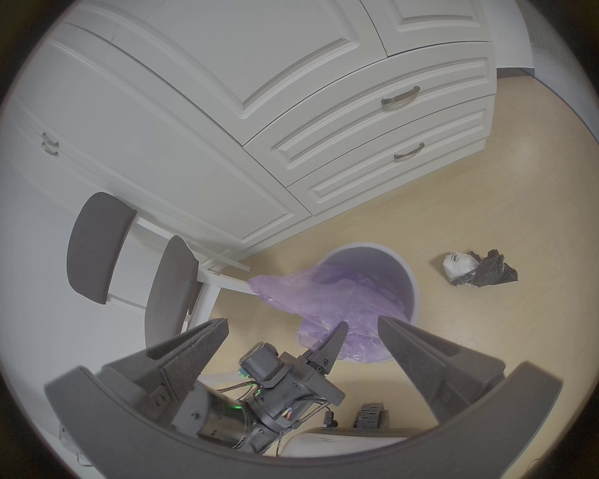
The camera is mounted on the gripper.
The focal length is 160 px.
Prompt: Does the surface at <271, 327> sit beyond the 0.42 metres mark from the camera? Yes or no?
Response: Yes

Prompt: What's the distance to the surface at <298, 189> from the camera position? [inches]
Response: Roughly 20.2 inches from the viewpoint.

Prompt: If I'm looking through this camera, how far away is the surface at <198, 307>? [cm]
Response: Close to 31.1 centimetres.

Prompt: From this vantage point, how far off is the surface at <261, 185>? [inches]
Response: Looks like 18.7 inches.

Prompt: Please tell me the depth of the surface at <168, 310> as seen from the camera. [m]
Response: It's about 0.276 metres away.

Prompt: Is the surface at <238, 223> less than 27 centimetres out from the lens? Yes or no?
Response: No

